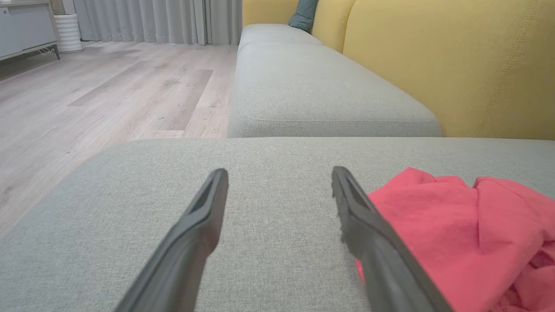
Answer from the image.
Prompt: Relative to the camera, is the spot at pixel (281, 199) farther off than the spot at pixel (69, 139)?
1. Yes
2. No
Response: 2.

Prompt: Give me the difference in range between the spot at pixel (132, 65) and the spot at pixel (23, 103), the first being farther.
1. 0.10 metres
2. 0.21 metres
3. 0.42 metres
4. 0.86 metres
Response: 4.

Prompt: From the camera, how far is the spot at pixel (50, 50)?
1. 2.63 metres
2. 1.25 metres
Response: 1.

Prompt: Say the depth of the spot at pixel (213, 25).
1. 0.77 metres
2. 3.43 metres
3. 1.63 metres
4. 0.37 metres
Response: 2.

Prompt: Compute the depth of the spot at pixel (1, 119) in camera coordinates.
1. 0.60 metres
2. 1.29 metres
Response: 2.

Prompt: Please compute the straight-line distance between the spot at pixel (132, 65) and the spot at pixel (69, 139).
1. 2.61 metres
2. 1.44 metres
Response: 2.

